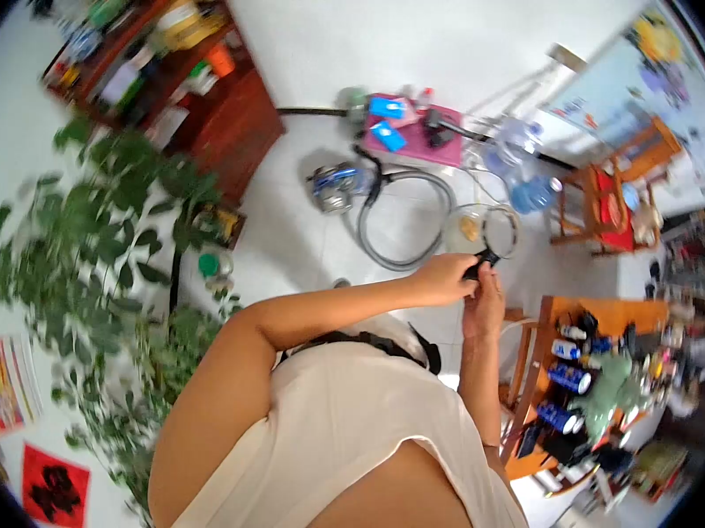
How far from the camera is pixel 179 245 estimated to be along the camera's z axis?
1417 mm

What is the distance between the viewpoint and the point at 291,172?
142.1 centimetres

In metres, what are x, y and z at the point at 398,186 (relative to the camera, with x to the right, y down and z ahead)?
(0.237, -0.395, 1.342)

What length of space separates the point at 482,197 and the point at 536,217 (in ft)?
1.259

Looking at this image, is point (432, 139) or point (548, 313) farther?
point (432, 139)

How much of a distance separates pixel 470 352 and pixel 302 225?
4.053 ft

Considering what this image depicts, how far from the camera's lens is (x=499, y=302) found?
369 mm

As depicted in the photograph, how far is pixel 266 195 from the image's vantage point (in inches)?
56.28

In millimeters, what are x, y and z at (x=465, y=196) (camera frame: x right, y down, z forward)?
(645, -375, 1411)

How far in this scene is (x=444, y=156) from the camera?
1.237 meters

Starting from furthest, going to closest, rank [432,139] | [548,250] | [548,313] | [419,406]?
[548,250] > [432,139] > [548,313] > [419,406]

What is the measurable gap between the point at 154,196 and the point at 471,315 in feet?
1.995

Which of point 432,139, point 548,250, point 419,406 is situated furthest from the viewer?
point 548,250

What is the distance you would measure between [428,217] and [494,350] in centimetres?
117.8

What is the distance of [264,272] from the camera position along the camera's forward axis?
1476 millimetres

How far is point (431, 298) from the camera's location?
35.2cm

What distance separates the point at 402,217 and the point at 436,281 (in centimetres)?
104.9

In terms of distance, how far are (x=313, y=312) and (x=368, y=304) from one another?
0.071 metres

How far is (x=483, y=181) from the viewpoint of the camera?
1450mm

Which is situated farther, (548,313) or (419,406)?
(548,313)

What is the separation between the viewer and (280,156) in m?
1.398

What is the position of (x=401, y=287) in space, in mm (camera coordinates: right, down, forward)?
(63, 31, 345)

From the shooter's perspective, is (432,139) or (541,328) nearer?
(541,328)
